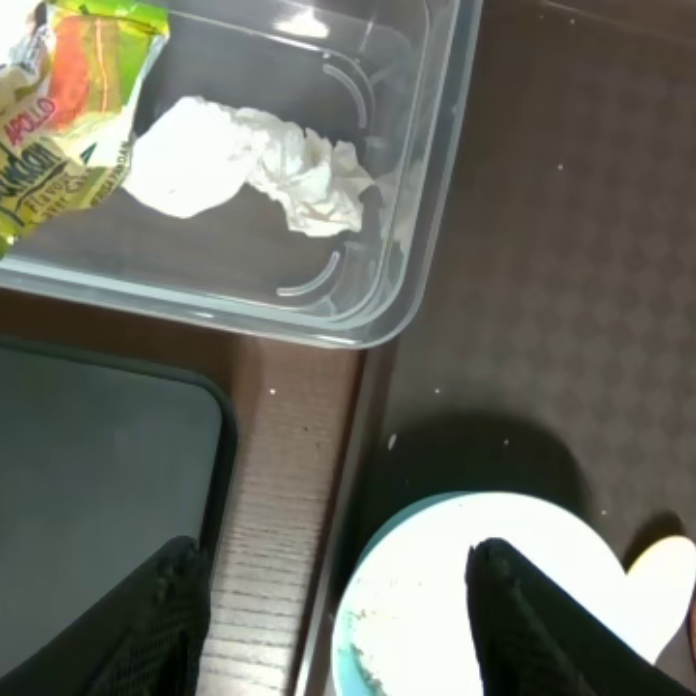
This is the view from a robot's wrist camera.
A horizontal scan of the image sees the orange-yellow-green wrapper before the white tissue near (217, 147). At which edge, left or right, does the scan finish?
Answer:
Right.
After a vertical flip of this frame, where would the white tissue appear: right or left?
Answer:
Left.
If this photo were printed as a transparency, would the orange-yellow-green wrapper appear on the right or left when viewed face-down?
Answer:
Right.
